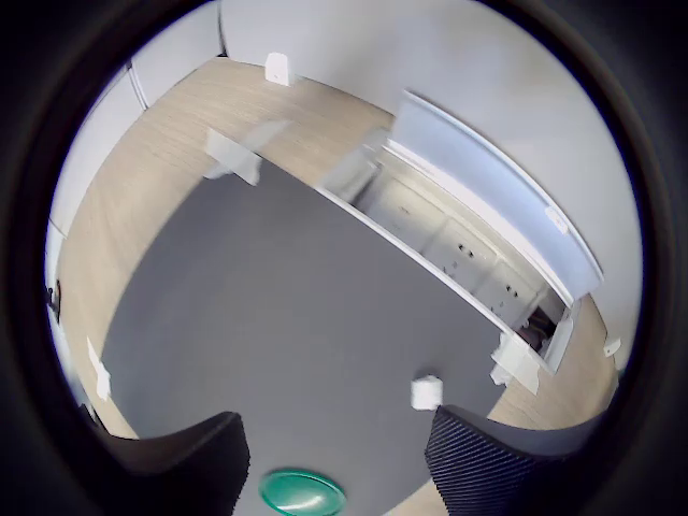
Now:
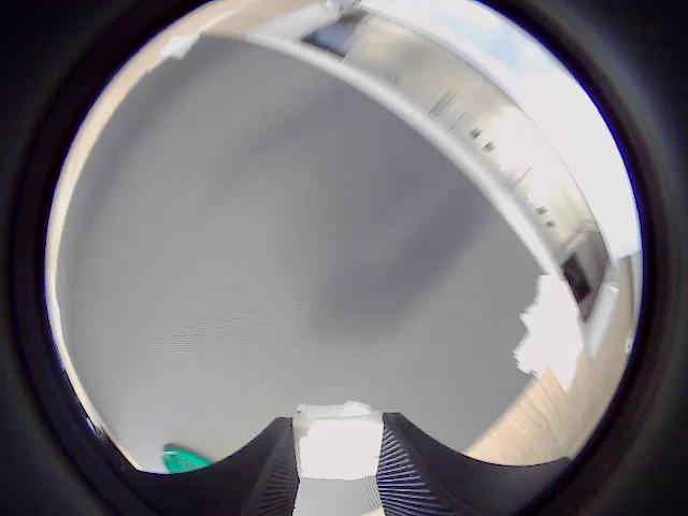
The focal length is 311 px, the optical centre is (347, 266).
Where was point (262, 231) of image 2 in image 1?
[363, 335]
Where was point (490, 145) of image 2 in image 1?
[474, 251]
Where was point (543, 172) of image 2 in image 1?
[511, 260]
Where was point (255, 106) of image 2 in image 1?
[346, 261]
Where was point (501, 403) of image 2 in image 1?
[487, 403]
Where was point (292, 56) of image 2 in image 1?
[359, 218]
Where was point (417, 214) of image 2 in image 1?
[435, 319]
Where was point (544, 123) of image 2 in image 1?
[511, 232]
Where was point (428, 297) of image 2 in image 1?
[442, 356]
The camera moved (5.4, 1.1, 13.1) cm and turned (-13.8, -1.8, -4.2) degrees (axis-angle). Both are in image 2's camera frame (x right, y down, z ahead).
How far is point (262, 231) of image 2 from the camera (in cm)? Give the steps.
In image 1: (363, 335)
Lens distortion: small
Without the rotation = (363, 335) rotated by (13.8, 1.8, 4.2) degrees = (370, 260)
Shift in x = 370 - 262 = 108 px
Pixels from centre = 370 - 347 = 23 px
Depth = (focal length * move right - pixels from centre * move ahead) / shift = (311 * 5.4 - 23 * 13.1) / 108 = (1679.4 - 301.3) / 108 = 1378.1 / 108 = 12.8 cm
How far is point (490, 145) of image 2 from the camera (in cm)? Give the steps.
In image 1: (474, 251)
Lens distortion: too large to triangulate
Depth by eye: about 20.5 cm
